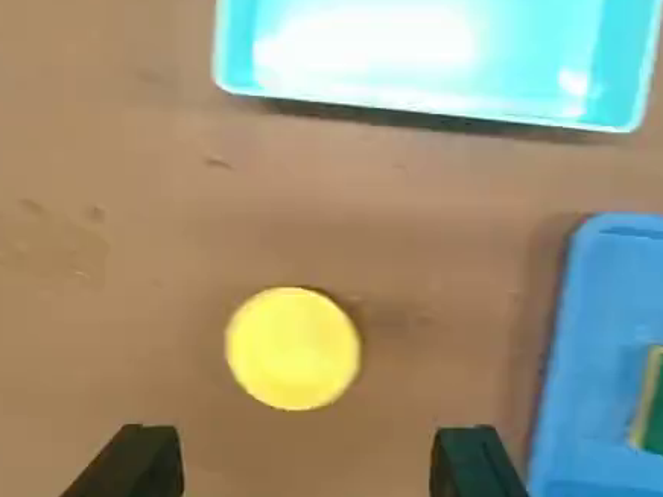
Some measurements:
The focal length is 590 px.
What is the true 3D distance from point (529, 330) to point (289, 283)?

Close to 23.9 centimeters.

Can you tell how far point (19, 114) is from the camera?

Roughly 55.8 centimeters.

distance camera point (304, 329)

The depth is 54.1 centimeters.

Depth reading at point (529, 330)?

Point (529, 330) sits about 56.9 centimeters away.

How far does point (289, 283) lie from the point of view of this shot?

The camera is 57.5 centimeters from point (289, 283).

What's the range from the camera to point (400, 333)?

The depth is 57.8 centimeters.

